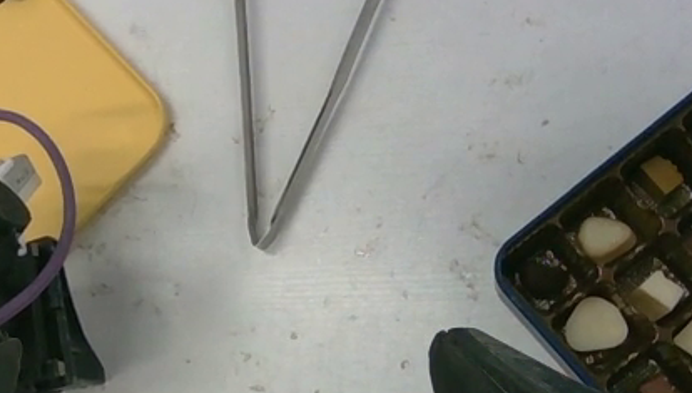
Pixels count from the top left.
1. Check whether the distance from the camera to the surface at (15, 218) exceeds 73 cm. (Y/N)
N
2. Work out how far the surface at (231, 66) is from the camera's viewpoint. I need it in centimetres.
Maybe 56.3 cm.
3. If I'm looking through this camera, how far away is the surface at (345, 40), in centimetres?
Depth: 55.1 cm.
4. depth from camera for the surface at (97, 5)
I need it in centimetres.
60.1 cm from the camera.
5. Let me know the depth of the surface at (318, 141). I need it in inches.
21.1 in from the camera.
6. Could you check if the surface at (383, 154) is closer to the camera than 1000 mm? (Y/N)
Y
